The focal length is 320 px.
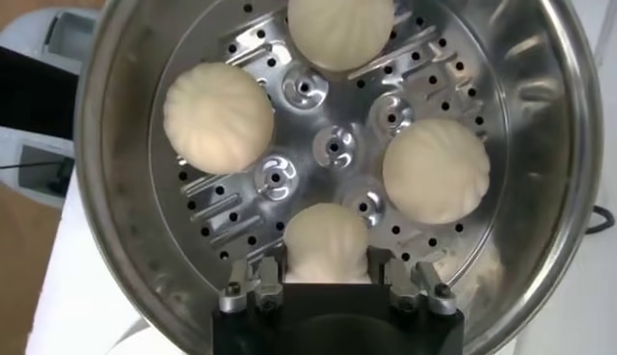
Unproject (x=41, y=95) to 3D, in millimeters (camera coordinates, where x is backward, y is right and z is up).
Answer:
(-698, -603, 187)

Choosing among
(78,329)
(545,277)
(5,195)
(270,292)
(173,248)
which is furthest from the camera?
(5,195)

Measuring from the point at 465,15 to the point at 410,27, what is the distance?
4.0cm

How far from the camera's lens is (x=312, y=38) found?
0.720ft

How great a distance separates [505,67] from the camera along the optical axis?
0.722 feet

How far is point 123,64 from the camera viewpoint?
0.623ft

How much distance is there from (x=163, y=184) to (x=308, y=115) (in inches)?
4.80

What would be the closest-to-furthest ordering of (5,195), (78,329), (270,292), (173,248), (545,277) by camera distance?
(270,292) → (545,277) → (173,248) → (78,329) → (5,195)

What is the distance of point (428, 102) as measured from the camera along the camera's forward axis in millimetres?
246

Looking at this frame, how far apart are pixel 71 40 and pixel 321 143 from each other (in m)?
1.063

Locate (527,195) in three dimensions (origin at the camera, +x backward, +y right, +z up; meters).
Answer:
(-0.203, 0.140, -0.011)

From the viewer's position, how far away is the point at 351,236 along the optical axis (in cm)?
22.6

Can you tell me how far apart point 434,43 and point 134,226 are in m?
0.252

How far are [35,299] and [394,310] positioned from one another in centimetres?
146.6

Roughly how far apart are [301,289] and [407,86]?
0.568 ft

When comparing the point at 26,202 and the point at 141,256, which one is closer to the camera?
the point at 141,256

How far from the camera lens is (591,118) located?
17.4 centimetres

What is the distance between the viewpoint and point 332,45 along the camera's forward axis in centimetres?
21.9

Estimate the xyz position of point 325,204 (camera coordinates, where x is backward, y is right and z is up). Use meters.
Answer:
(-0.244, 0.010, -0.020)

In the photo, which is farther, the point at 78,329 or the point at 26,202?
the point at 26,202

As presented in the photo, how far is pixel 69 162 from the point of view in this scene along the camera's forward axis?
0.884 meters

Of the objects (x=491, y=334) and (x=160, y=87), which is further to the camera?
(x=160, y=87)

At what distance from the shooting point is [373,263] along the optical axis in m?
0.213
